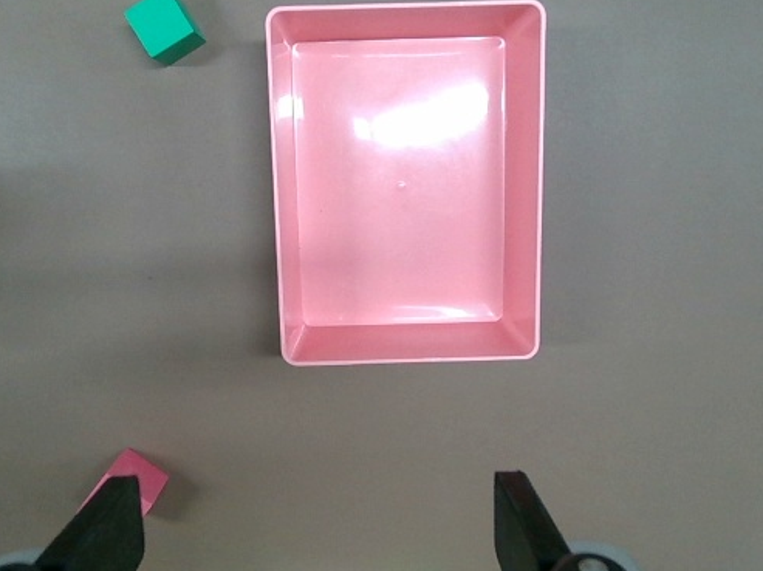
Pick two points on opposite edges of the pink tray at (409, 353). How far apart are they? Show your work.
True size ≈ 32.5 cm
Edge pixels: (405, 3), (415, 360)
Apparent size = √((415 − 405)² + (360 − 3)²) = 357 px
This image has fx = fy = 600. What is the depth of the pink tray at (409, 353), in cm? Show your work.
Distance = focal length × true size / apparent size = 600 × 32.5 / 357 = 54.6 cm
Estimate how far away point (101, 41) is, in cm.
60.7
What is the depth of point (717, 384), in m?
0.668
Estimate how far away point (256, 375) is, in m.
0.669
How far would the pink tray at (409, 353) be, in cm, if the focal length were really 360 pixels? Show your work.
Distance = focal length × true size / apparent size = 360 × 32.5 / 357 = 32.8 cm
